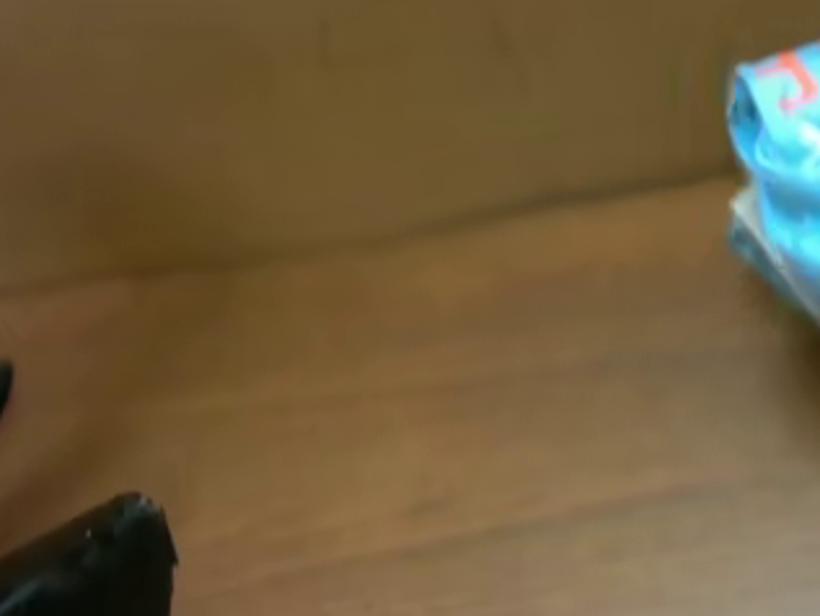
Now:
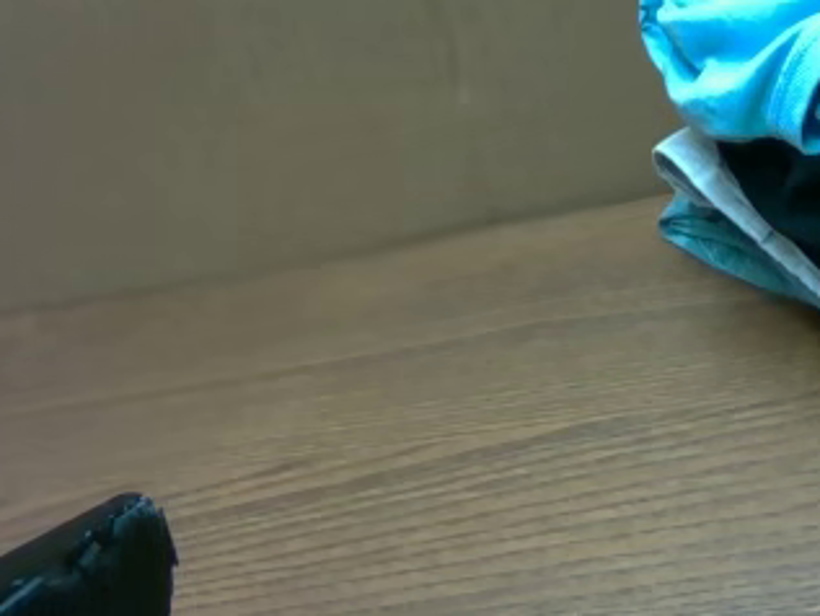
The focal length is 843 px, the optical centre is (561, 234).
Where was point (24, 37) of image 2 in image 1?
[83, 67]
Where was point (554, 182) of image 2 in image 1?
[618, 170]
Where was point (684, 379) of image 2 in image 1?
[762, 439]
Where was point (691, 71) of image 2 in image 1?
[788, 215]
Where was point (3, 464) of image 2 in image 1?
[165, 480]
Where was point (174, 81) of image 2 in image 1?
[240, 100]
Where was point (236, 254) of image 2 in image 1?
[313, 232]
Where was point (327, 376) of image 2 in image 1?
[436, 400]
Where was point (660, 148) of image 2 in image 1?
[739, 210]
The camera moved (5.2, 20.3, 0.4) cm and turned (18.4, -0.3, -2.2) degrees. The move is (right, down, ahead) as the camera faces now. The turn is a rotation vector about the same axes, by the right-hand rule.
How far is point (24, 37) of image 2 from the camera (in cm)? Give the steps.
Match in image 1: (83, 67)
Lens distortion: small
With the camera's turn undone = (83, 67) rotated by (-18.4, 0.3, 2.2) degrees = (97, 323)
Shift in y = 323 - 37 = 286 px
Pixels from centre = 323 - 234 = 89 px
Depth = (focal length · move down - pixels from centre · move ahead) / shift = (843 · 20.3 - 89 · 0.4) / 286 = (17112.9 - 35.6) / 286 = 17077.3 / 286 = 59.7 cm
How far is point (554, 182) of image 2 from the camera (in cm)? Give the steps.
Match in image 1: (618, 170)
Lens distortion: small
With the camera's turn undone = (618, 170) rotated by (-18.4, 0.3, 2.2) degrees = (621, 447)
Shift in y = 447 - 182 = 265 px
Pixels from centre = 447 - 234 = 213 px
Depth = (focal length · move down - pixels from centre · move ahead) / shift = (843 · 20.3 - 213 · 0.4) / 265 = (17112.9 - 85.2) / 265 = 17027.7 / 265 = 64.3 cm
